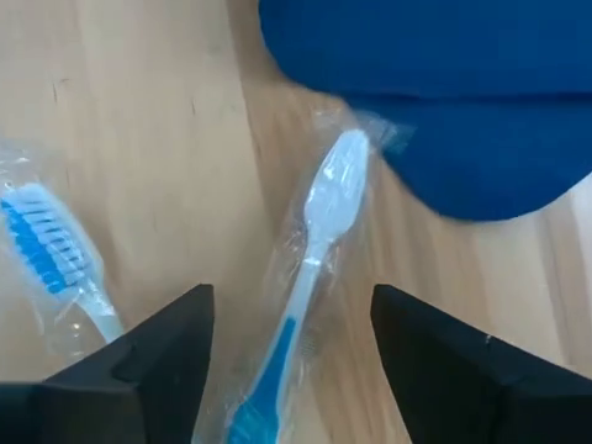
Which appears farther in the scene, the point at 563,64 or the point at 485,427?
the point at 563,64

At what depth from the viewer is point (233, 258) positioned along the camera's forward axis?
0.113 metres

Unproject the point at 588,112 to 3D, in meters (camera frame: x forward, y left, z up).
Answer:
(0.143, -0.099, 0.037)

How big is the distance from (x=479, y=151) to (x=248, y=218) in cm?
7.7

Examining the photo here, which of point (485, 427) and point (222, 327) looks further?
point (222, 327)

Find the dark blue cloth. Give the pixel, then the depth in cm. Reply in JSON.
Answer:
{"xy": [485, 85], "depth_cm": 13.5}

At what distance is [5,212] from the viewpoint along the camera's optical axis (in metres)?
0.088

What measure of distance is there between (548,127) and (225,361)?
12.8 centimetres

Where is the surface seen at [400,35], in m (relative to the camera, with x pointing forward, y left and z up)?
(0.125, -0.032, 0.057)

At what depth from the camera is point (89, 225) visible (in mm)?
104

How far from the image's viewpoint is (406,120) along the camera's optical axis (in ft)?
0.420

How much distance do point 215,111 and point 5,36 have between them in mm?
60

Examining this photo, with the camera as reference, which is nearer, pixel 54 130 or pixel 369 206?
pixel 54 130

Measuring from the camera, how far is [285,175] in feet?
0.391

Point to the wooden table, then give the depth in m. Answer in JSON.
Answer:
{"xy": [163, 136], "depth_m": 0.111}

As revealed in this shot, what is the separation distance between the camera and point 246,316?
11.3 cm

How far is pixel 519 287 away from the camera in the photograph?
0.135 m

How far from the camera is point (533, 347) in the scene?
13.4cm

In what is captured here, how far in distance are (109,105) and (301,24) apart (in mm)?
58

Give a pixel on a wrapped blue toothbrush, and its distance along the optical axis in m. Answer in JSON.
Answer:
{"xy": [301, 278], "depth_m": 0.105}
